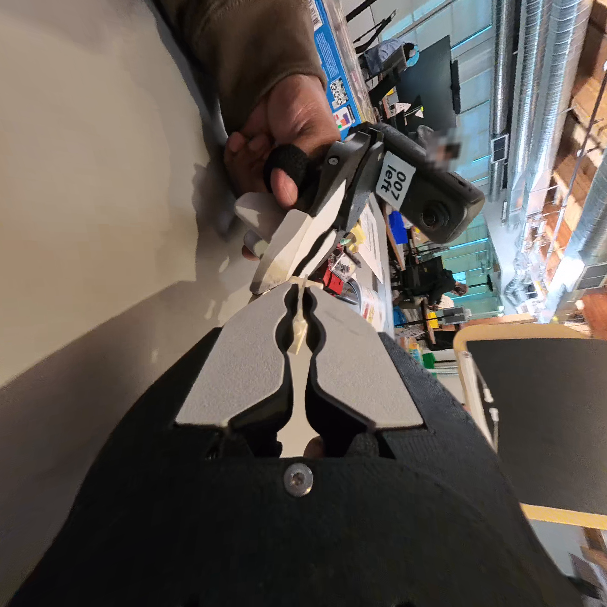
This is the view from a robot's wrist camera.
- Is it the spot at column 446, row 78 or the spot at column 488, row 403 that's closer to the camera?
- The spot at column 488, row 403
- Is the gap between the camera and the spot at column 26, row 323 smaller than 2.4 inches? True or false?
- False
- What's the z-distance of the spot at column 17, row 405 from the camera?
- 3.8 inches
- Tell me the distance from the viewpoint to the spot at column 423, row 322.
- 164.6 inches
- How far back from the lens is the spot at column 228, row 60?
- 7.6 inches
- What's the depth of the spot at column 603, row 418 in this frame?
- 17.6 inches
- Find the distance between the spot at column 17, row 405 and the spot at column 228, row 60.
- 9.7 inches
